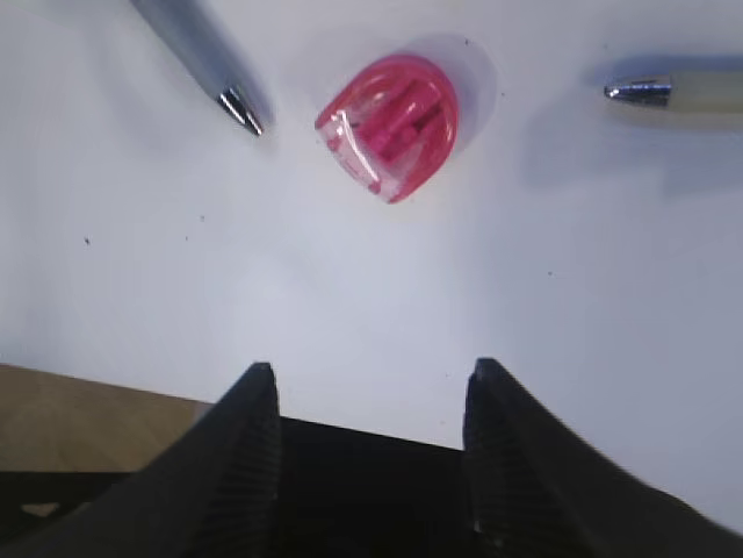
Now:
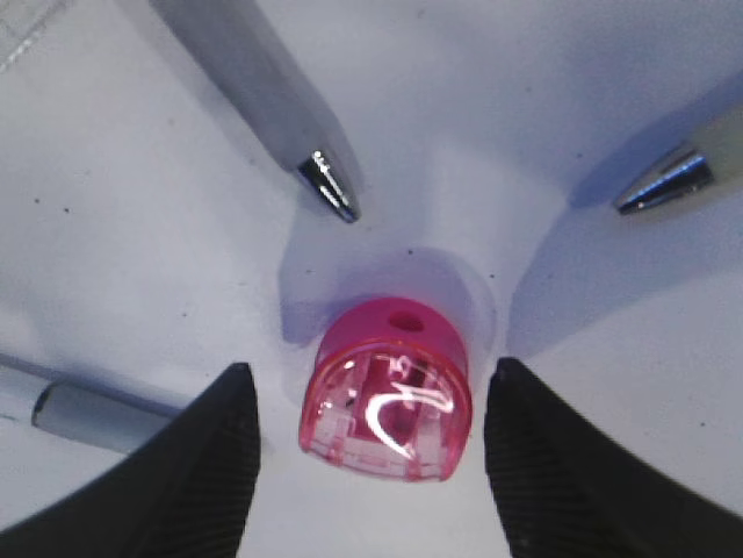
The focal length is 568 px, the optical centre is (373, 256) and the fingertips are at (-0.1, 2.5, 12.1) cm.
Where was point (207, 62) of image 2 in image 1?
out of view
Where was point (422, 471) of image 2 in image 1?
[380, 190]
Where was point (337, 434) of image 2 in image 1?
[340, 134]
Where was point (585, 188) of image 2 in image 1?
[594, 71]
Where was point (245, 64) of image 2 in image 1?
out of view
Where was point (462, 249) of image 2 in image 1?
[497, 62]
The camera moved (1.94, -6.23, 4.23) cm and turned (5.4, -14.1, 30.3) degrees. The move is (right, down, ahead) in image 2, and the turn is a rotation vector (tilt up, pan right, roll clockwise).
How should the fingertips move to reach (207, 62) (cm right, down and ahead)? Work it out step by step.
Match in image 1: out of view, so can't triangulate
Estimated depth: about 10.4 cm
Right of the camera = (x - centre x) * depth / focal length = (207 - 373) * 10.4 / 568 = -3.0 cm
Down from the camera = (y - centre y) * depth / focal length = (62 - 256) * 10.4 / 568 = -3.6 cm
Offset = (right, down, depth) - fingertips = (-3.0, -3.6, 10.4) - (-0.1, 2.5, 12.1) = (-2.9, -6.1, -1.7) cm
Would closing now pinch that exact spot? no
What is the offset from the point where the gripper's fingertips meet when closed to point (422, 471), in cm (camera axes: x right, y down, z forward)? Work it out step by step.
Match in image 1: (380, 190)
Lens distortion: small
Corrected for the turn = (380, 190) rotated by (-5.4, 14.1, -30.3) degrees = (494, 209)
Disparity in y = 209 - 471 = -262 px
Pixels from centre = 209 - 256 = -47 px
Depth = (focal length * move down - pixels from centre * move ahead) / disparity = (568 * (-6.23) - (-47) * 4.23) / (-262) = (-3538.64 - (-198.81)) / (-262) = -3339.83 / (-262) = 12.7 cm
Right of the camera = (x - centre x) * depth / focal length = (422 - 373) * 12.7 / 568 = 1.1 cm
Down from the camera = (y - centre y) * depth / focal length = (471 - 256) * 12.7 / 568 = 4.8 cm
Offset = (right, down, depth) - fingertips = (1.1, 4.8, 12.7) - (-0.1, 2.5, 12.1) = (1.2, 2.3, 0.6) cm
Would closing now pinch that exact spot? no
